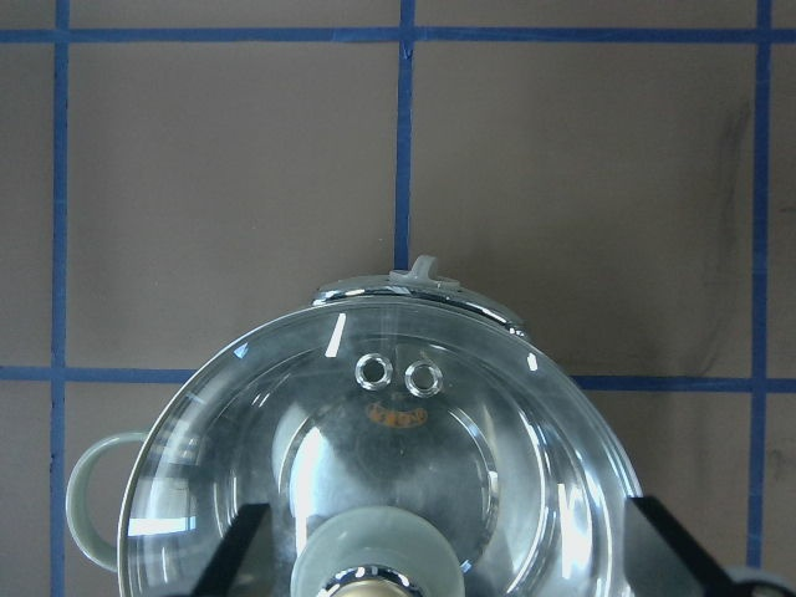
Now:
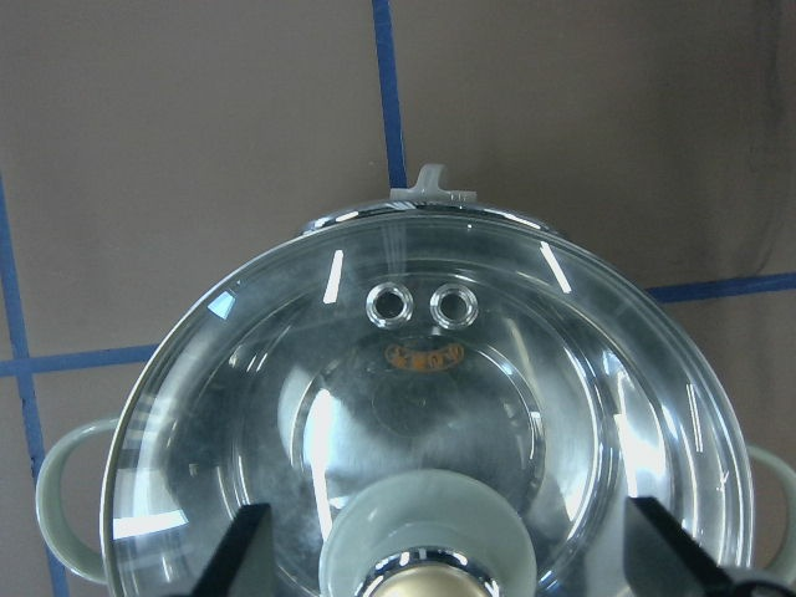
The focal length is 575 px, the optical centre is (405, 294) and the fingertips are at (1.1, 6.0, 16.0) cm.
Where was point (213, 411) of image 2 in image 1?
[221, 435]
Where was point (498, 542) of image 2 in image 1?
[436, 573]
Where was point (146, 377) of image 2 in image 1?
[175, 402]
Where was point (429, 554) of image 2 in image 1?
[380, 572]
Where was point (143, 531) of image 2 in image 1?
[151, 532]
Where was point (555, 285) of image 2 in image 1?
[508, 370]
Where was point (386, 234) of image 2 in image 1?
[379, 313]
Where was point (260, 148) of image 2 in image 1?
[288, 215]
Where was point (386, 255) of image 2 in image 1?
[377, 329]
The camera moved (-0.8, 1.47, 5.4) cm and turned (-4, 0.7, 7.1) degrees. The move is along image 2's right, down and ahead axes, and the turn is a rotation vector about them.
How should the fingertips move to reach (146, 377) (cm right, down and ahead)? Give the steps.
In image 1: (175, 402)
Lens distortion: small
Without the rotation = (175, 402) rotated by (4, -0.7, -7.1) degrees = (182, 389)
Parallax in x = 182 - 146 = 36 px
Pixels from centre = 182 - 405 = -223 px
Depth = (focal length × move right - pixels from centre × move ahead) / parallax = (575 × (-0.8) - (-223) × 5.4) / 36 = (-460 - (-1204.2)) / 36 = 744.2 / 36 = 20.7 cm
Right of the camera = (x - centre x) × depth / focal length = (146 - 405) × 20.7 / 575 = -9.3 cm
Down from the camera = (y - centre y) × depth / focal length = (377 - 294) × 20.7 / 575 = 3.0 cm
From the fingertips = (right, down, depth) - fingertips = (-9.3, 3.0, 20.7) - (1.1, 6.0, 16.0) = (-10.4, -3.0, 4.7) cm
Would closing now pinch that exact spot? no
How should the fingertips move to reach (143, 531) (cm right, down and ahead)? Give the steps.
In image 1: (151, 532)
Lens distortion: small
Without the rotation = (151, 532) rotated by (4, -0.7, -7.1) degrees = (178, 516)
Parallax in x = 178 - 143 = 35 px
Pixels from centre = 178 - 405 = -227 px
Depth = (focal length × move right - pixels from centre × move ahead) / parallax = (575 × (-0.8) - (-227) × 5.4) / 35 = (-460 - (-1225.8)) / 35 = 765.8 / 35 = 21.9 cm
Right of the camera = (x - centre x) × depth / focal length = (143 - 405) × 21.9 / 575 = -10.0 cm
Down from the camera = (y - centre y) × depth / focal length = (531 - 294) × 21.9 / 575 = 9.0 cm
From the fingertips = (right, down, depth) - fingertips = (-10.0, 9.0, 21.9) - (1.1, 6.0, 16.0) = (-11.1, 3.0, 5.9) cm
Would closing now pinch that exact spot? no
